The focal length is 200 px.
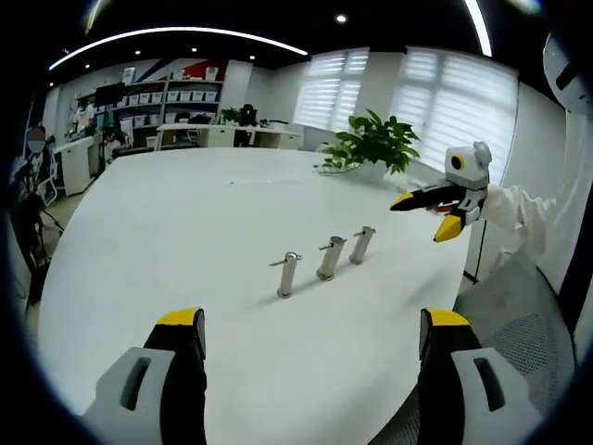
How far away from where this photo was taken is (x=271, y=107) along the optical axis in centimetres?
441.6

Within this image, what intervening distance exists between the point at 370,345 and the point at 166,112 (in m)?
5.295

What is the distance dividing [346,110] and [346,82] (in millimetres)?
564

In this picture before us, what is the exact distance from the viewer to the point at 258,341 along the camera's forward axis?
0.172 meters

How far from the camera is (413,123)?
79.91 inches

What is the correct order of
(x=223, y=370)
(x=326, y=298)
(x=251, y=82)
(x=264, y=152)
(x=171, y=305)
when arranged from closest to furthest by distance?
(x=223, y=370)
(x=171, y=305)
(x=326, y=298)
(x=264, y=152)
(x=251, y=82)

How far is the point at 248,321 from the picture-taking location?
0.191 m

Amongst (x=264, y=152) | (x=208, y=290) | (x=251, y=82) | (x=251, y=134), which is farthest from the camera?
(x=251, y=82)

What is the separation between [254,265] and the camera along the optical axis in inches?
10.60

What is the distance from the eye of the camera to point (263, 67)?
4.011m

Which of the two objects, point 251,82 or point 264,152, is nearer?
point 264,152

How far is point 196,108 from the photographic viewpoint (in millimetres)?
3521

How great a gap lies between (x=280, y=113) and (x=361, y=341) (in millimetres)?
4978

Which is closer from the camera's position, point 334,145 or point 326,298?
point 326,298

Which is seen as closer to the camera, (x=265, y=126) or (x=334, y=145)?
(x=334, y=145)

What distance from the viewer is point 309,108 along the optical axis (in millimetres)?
3433

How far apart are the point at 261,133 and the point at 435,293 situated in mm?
3811

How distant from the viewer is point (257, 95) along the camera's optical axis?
173.08 inches

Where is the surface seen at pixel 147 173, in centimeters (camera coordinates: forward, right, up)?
(46.4, -52.8, 17.3)

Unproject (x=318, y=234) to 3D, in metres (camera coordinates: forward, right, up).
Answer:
(0.387, 0.018, -0.014)

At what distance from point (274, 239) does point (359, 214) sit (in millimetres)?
279

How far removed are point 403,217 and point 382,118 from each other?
2.416 meters

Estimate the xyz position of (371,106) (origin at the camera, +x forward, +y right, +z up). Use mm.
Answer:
(2426, 923, 1796)
